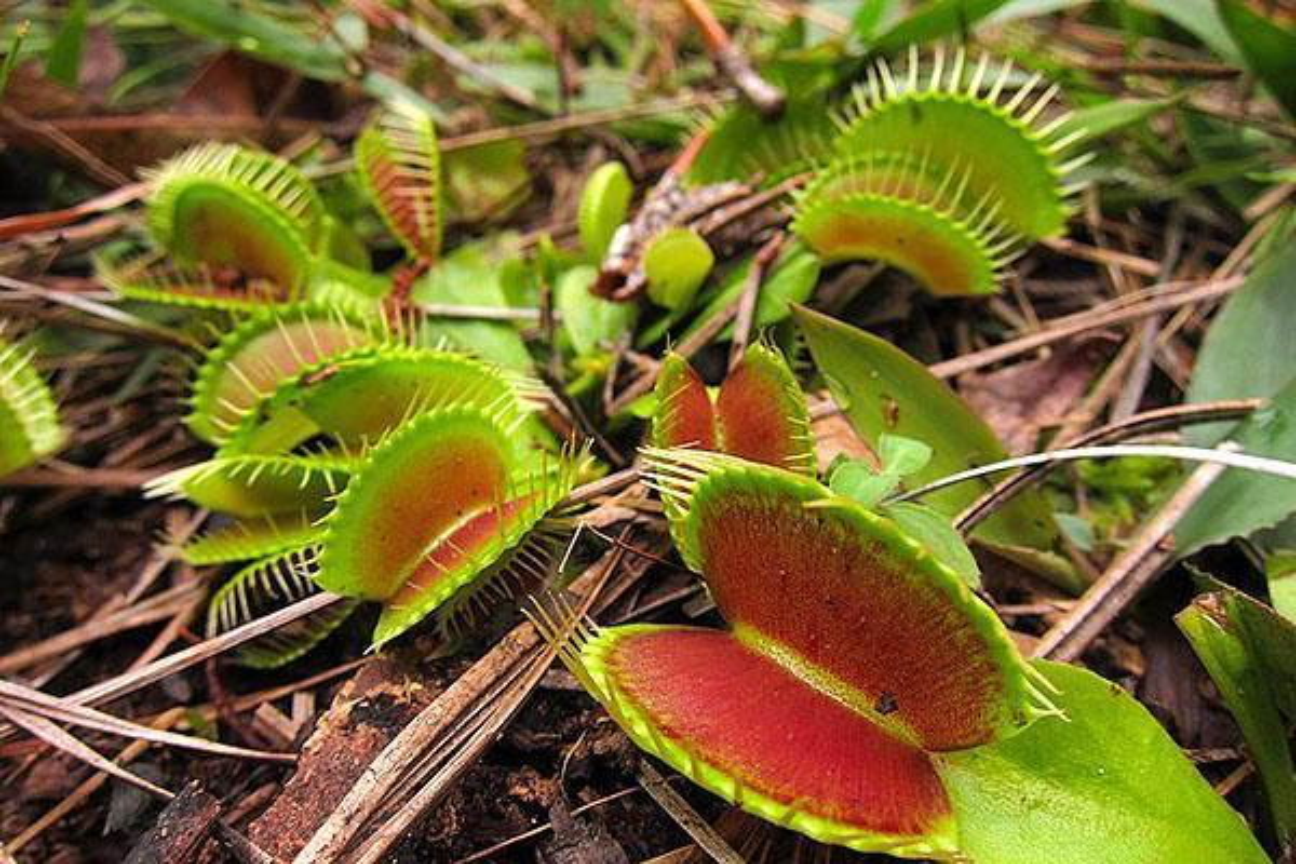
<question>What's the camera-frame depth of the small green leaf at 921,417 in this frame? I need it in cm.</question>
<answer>13.7 centimetres</answer>
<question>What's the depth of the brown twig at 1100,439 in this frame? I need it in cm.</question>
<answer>14.4 centimetres</answer>
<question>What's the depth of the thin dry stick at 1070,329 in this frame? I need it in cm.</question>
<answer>15.7 centimetres</answer>
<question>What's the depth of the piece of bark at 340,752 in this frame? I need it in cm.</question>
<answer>12.2 centimetres</answer>
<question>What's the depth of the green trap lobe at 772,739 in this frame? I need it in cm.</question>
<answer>10.8 centimetres</answer>
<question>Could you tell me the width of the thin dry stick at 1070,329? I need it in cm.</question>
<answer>0.2 centimetres</answer>
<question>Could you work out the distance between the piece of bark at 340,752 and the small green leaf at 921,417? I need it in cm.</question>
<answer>5.6 centimetres</answer>
